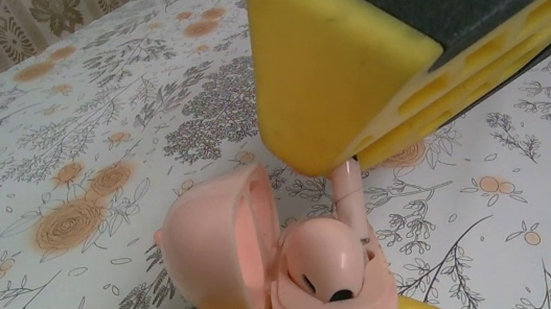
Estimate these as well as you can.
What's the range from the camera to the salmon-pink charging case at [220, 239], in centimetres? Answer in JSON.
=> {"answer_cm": 6}
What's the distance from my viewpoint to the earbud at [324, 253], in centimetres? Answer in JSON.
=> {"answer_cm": 6}
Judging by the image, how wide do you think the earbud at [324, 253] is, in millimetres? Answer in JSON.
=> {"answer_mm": 12}
